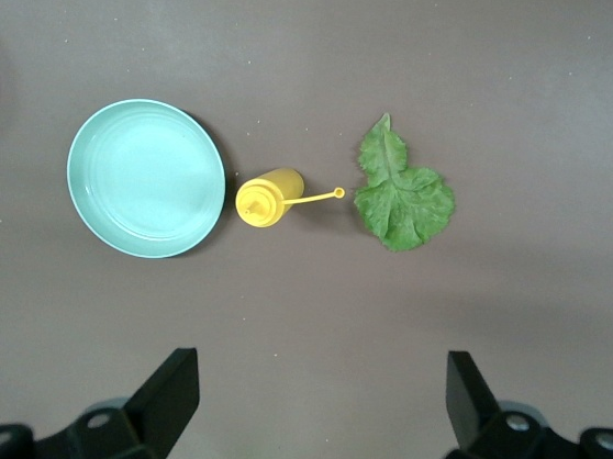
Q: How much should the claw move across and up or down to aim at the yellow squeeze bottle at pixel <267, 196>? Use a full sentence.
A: The lateral and vertical move bringing the gripper in line with the yellow squeeze bottle at pixel <267, 196> is 67 mm left and 42 mm up.
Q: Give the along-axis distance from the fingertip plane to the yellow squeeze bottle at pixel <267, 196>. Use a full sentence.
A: To be level with the yellow squeeze bottle at pixel <267, 196>, the gripper must still advance 238 mm.
